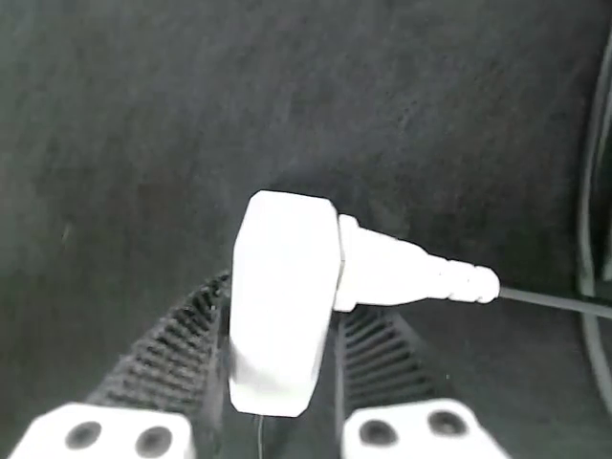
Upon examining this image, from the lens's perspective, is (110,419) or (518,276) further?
(518,276)

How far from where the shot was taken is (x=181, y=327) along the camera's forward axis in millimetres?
101

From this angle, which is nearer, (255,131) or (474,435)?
(474,435)

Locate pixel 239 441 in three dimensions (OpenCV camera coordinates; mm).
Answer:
(-21, 74, 148)

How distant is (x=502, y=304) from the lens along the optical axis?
0.12 m

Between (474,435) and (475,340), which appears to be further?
(475,340)

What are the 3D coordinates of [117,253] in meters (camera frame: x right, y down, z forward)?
(-0.051, 0.008, 0.121)

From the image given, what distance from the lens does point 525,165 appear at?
102 mm

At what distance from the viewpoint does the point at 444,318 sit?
0.399 feet

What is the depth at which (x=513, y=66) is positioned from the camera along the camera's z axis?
0.09 m

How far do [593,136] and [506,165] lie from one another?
0.02 meters

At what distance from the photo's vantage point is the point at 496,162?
0.336 ft

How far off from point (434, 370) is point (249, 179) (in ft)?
0.20

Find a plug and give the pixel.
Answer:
(285, 259)

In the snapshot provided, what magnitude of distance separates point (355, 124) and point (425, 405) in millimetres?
61

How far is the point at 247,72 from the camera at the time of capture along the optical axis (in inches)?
3.88

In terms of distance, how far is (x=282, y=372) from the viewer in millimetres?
101

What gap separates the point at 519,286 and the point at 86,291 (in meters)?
0.12
